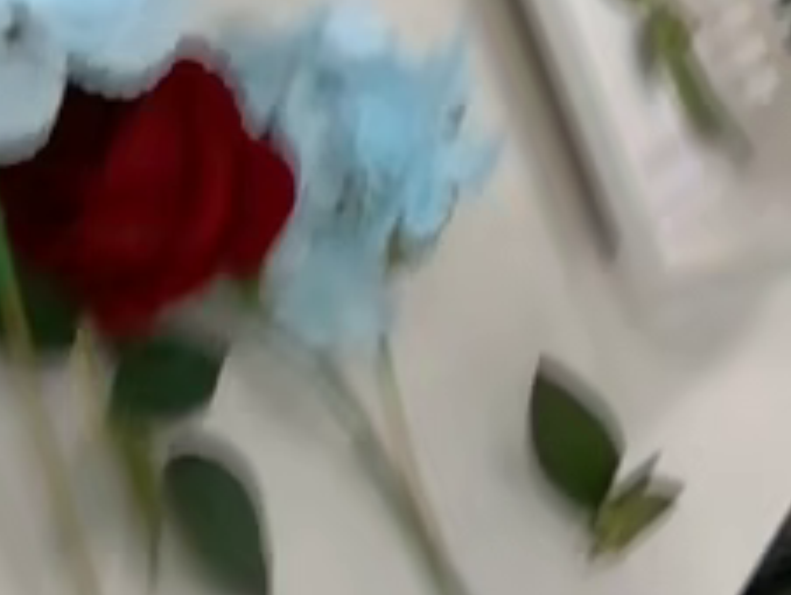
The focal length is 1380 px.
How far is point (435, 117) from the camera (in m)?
0.499
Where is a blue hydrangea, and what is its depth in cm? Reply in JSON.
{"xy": [376, 152], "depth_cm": 48.3}
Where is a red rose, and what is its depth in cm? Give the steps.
Location: (173, 190)
Edge pixels: (45, 271), (242, 121)
Size in pixels = √((242 - 45)² + (271 - 121)²) = 248 px
Actual size ≈ 7.9 cm
Depth = focal length · actual size / size in pixels = 1380 · 7.9 / 248 = 44.0 cm
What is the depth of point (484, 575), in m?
0.601
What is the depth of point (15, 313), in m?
0.422
